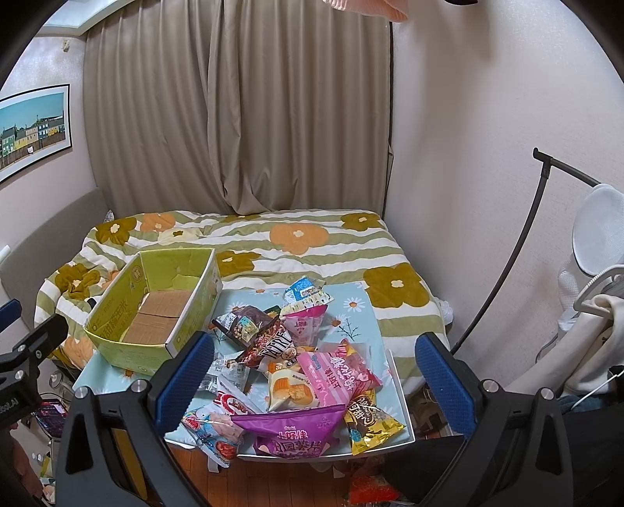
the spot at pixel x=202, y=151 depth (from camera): 50.5 inches
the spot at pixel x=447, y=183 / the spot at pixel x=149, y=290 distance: 44.7 inches
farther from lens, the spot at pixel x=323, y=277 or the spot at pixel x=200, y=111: The spot at pixel x=200, y=111
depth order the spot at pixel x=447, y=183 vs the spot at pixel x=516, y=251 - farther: The spot at pixel x=447, y=183
